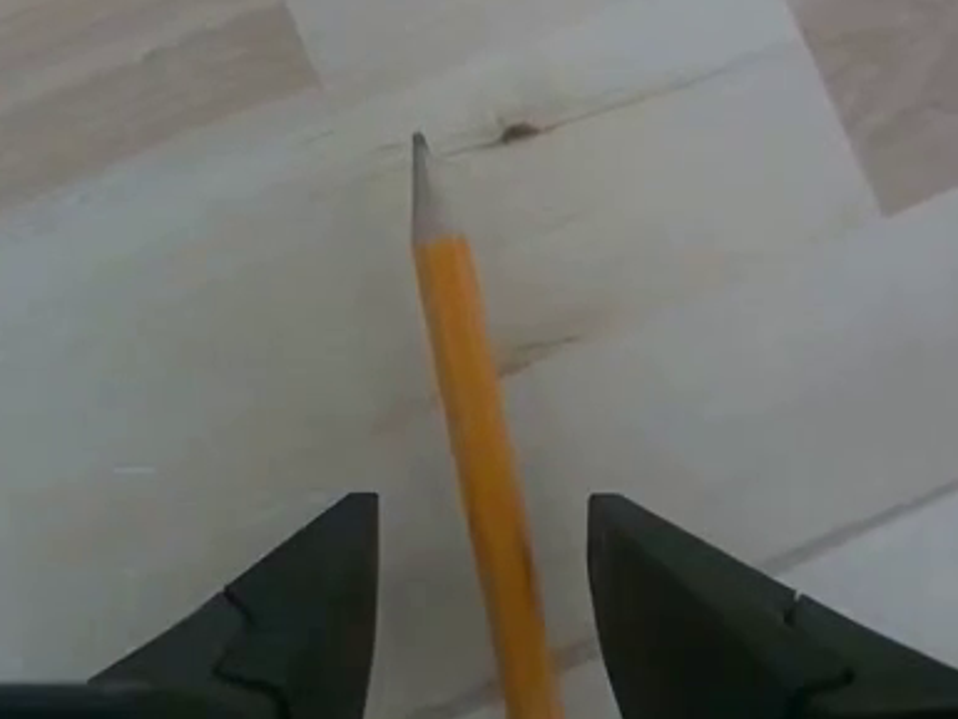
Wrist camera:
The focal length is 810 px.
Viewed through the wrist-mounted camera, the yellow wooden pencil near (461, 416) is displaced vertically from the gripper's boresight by 0.4 inches up.
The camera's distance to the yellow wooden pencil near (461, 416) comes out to 4.6 inches.
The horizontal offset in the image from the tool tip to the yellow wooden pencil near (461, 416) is 0.1 inches to the left.
